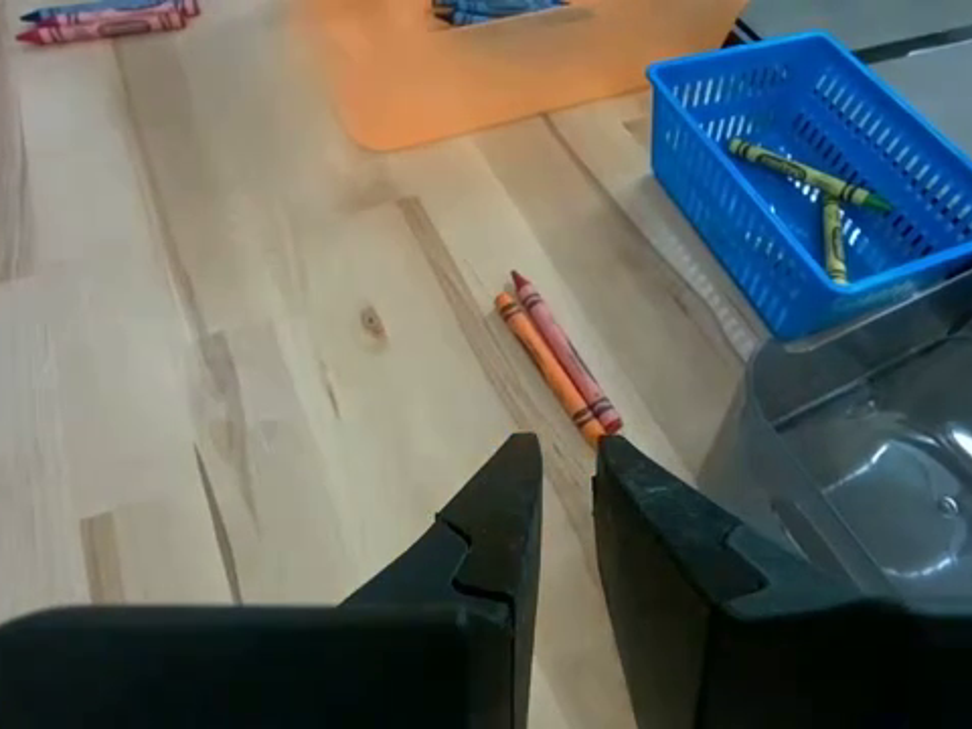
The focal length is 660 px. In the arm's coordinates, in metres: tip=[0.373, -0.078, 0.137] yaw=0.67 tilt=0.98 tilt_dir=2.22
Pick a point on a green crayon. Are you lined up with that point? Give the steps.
Green crayon: pixel (800, 173)
Spot straight below the gripper: (533, 652)
Gap right in the picture ≈ 0.145 m
Gap up in the picture ≈ 0.235 m
Picture right, in the arm's axes = (cos(yaw), sin(yaw)) = (cos(0.67), sin(0.67)) = (0.784, 0.621)
Picture up, in the arm's axes = (-sin(yaw), cos(yaw)) = (-0.621, 0.784)
Move = gap right * picture right + gap up * picture up = 0.145 * (0.784, 0.621) + 0.235 * (-0.621, 0.784) = (-0.032, 0.274) m
New position = tip + move = (0.373, -0.078) + (-0.032, 0.274) = (0.341, 0.196) m
Distance to move = sqrt((-0.032)^2 + 0.274^2) = 0.276 m
Lined up (within 0.02 m)? 0.276 >= 0.02, so no
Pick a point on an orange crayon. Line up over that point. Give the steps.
Orange crayon: pixel (513, 312)
Spot straight below the gripper: (533, 652)
Gap right in the picture ≈ -0.008 m
Gap up in the picture ≈ 0.140 m
Picture right, in the arm's axes = (cos(yaw), sin(yaw)) = (cos(0.67), sin(0.67)) = (0.784, 0.621)
Picture up, in the arm's axes = (-sin(yaw), cos(yaw)) = (-0.621, 0.784)
Move = gap right * picture right + gap up * picture up = -0.008 * (0.784, 0.621) + 0.140 * (-0.621, 0.784) = (-0.093, 0.105) m
New position = tip + move = (0.373, -0.078) + (-0.093, 0.105) = (0.280, 0.027) m
Distance to move = sqrt((-0.093)^2 + 0.105^2) = 0.140 m
Lined up already (within 0.02 m)? 0.140 >= 0.02, so no
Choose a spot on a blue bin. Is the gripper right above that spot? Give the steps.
Blue bin: pixel (784, 92)
Spot straight below the gripper: (533, 652)
Gap right in the picture ≈ 0.141 m
Gap up in the picture ≈ 0.281 m
Picture right, in the arm's axes = (cos(yaw), sin(yaw)) = (cos(0.67), sin(0.67)) = (0.784, 0.621)
Picture up, in the arm's axes = (-sin(yaw), cos(yaw)) = (-0.621, 0.784)
Move = gap right * picture right + gap up * picture up = 0.141 * (0.784, 0.621) + 0.281 * (-0.621, 0.784) = (-0.064, 0.308) m
New position = tip + move = (0.373, -0.078) + (-0.064, 0.308) = (0.309, 0.230) m
Distance to move = sqrt((-0.064)^2 + 0.308^2) = 0.315 m
Lined up (within 0.02 m)? 0.315 >= 0.02, so no
